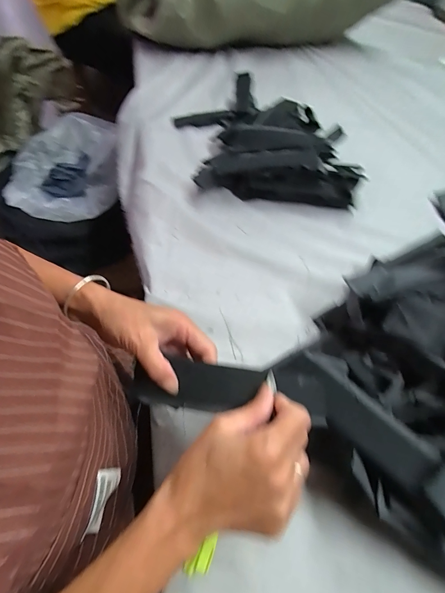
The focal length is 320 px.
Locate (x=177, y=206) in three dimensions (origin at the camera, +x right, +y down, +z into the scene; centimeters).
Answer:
(-8.2, -16.5, 57.9)

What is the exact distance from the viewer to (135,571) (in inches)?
8.04

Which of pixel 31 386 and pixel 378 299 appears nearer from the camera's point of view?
pixel 31 386

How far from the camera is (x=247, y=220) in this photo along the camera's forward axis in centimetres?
57.2

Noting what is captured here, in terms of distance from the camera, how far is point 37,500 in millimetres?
193

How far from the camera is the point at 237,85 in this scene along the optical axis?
80.0cm

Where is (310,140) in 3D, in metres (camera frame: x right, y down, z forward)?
(0.175, -0.312, 0.631)

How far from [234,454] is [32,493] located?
126 mm

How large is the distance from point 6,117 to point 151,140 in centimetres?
63.3

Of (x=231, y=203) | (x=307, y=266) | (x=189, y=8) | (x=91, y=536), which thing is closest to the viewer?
(x=91, y=536)

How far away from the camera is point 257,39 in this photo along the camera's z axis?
39.77 inches

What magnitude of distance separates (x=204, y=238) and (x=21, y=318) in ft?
1.167

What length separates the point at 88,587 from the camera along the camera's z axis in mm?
204

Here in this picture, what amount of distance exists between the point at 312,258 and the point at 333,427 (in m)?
0.292

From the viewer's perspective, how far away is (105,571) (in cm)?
20.6

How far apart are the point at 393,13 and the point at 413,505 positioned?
1.613 metres

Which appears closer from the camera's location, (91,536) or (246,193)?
(91,536)

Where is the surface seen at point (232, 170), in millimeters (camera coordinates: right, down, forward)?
(18, -233, 587)

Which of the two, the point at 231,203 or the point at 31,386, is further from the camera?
the point at 231,203

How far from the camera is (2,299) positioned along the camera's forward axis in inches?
8.27

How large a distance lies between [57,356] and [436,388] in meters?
0.346

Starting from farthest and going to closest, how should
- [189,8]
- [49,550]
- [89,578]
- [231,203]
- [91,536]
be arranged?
[189,8]
[231,203]
[91,536]
[49,550]
[89,578]

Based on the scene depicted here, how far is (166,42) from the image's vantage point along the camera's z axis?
0.989 metres
